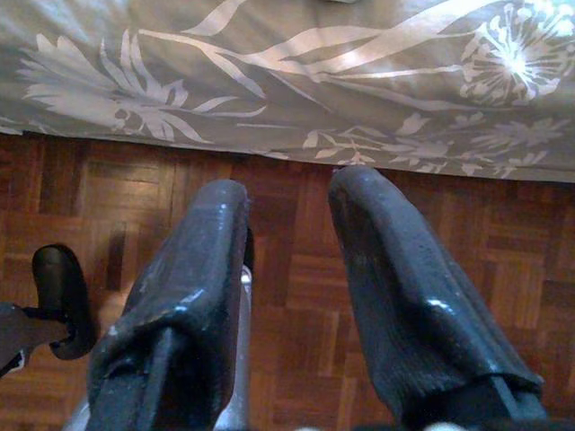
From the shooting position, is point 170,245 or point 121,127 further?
point 121,127

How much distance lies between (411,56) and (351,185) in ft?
0.847

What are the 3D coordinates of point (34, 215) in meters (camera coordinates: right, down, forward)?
(-0.462, 0.005, 0.660)

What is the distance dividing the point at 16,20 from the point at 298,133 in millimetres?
295

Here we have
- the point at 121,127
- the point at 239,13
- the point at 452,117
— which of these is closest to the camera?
the point at 239,13

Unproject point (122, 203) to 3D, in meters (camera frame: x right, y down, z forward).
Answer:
(-0.305, -0.018, 0.670)

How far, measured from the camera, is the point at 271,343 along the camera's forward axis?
28.30 inches

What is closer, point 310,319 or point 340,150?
point 340,150

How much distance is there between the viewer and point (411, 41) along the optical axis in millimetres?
283

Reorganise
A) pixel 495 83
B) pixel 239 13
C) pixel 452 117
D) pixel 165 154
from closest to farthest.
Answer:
1. pixel 239 13
2. pixel 495 83
3. pixel 452 117
4. pixel 165 154

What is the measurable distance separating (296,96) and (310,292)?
1.484ft

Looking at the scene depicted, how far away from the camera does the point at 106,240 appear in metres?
0.673

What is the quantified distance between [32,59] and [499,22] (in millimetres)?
391

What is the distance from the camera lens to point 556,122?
389mm

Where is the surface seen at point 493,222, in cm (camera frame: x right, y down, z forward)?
(43.2, 1.9, 74.2)

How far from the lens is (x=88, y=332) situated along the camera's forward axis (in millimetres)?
662

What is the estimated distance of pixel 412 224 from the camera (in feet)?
0.222

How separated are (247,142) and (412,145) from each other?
0.226 m

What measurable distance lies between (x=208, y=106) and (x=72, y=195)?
0.421 meters

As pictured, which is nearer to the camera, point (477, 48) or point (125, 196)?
point (477, 48)

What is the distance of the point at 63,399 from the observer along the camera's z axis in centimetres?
68.1

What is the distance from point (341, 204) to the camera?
91mm

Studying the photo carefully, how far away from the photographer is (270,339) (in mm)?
718
